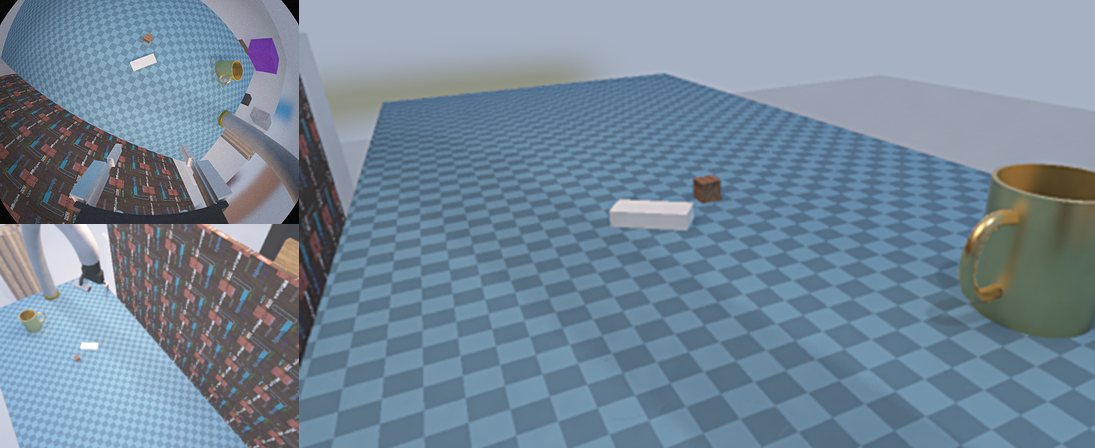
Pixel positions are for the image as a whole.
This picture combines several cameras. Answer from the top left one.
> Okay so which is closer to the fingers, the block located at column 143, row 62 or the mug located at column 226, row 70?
block
